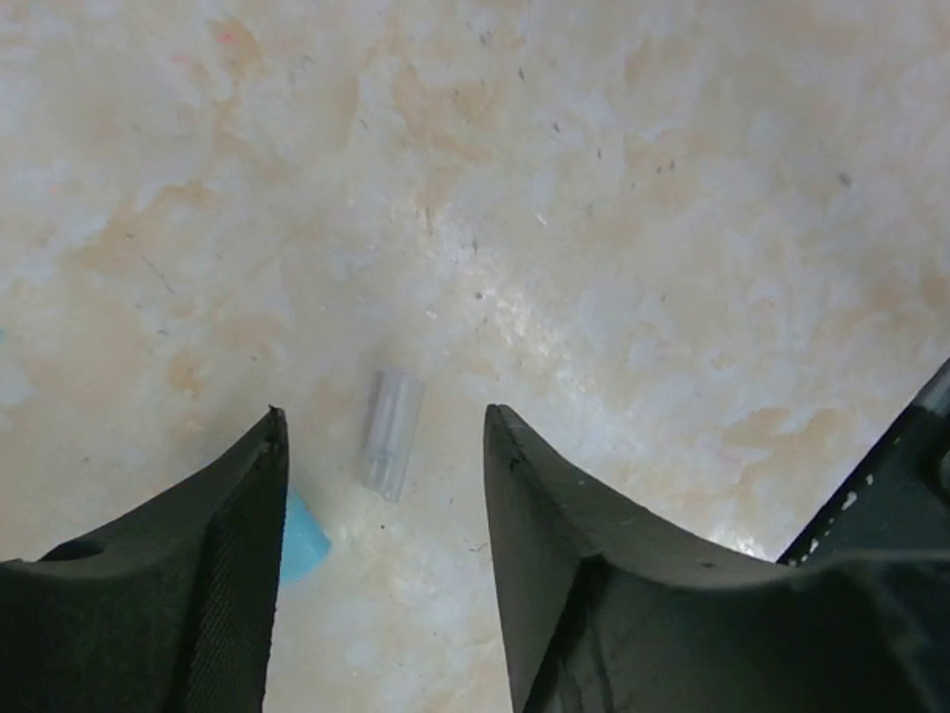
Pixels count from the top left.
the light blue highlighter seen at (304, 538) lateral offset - left by 3 cm
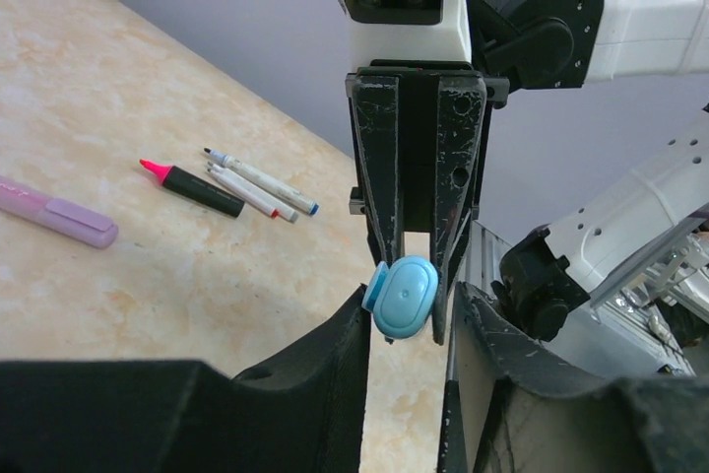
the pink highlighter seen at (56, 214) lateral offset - left by 26 cm
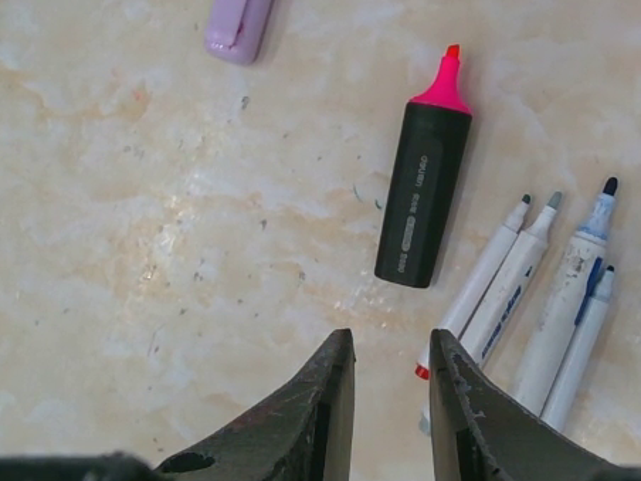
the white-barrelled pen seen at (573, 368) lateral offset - right by 7 cm
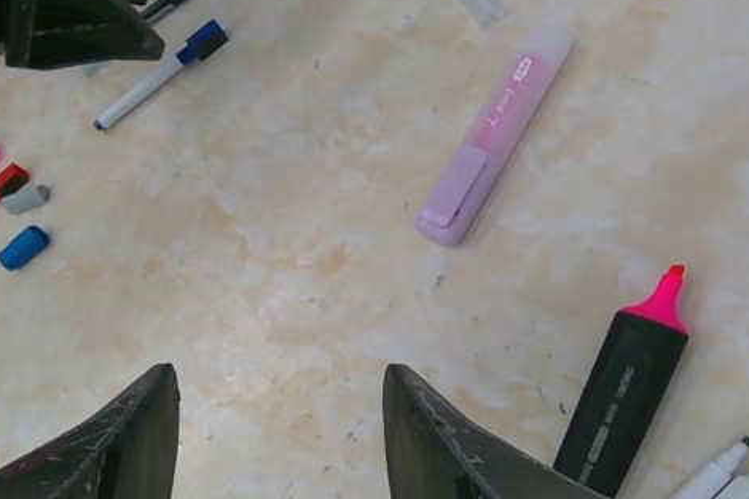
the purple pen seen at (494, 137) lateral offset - right by 10 cm
